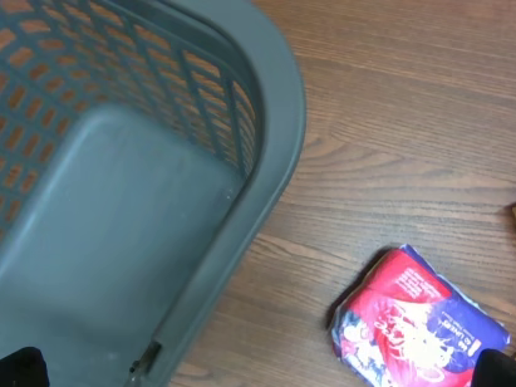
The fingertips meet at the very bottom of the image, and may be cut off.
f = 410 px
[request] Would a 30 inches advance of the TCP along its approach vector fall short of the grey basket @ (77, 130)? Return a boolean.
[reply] False
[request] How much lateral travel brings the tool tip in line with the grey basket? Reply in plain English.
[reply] About 7.8 inches left.
